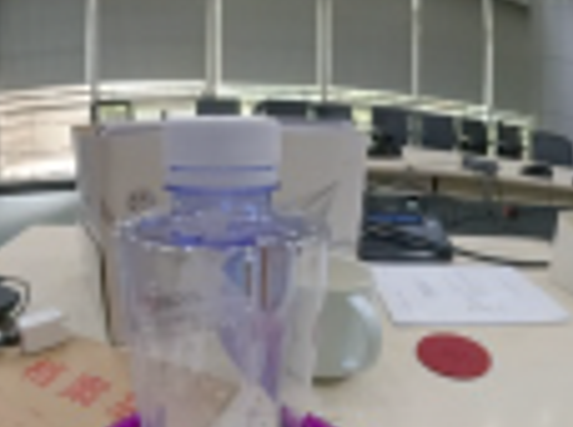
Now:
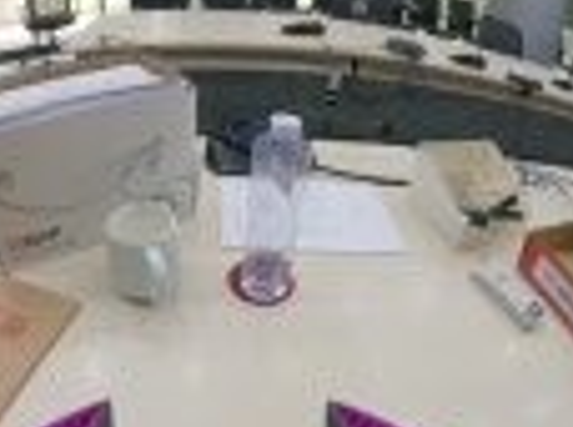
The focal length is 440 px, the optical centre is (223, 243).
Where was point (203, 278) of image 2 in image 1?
[388, 357]
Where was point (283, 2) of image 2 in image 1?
hidden
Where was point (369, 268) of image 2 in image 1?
[549, 337]
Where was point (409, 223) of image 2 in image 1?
[561, 297]
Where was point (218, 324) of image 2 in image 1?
[427, 402]
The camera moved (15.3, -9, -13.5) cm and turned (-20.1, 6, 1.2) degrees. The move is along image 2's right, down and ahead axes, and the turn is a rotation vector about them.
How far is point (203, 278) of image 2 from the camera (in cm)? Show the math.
Same point in image 1: (388, 357)
Lens distortion: too large to triangulate
Depth by eye ≈ 59.3 cm
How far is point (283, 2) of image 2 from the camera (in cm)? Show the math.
Same point in image 1: hidden, so can't triangulate
Depth by eye ≈ 458.4 cm
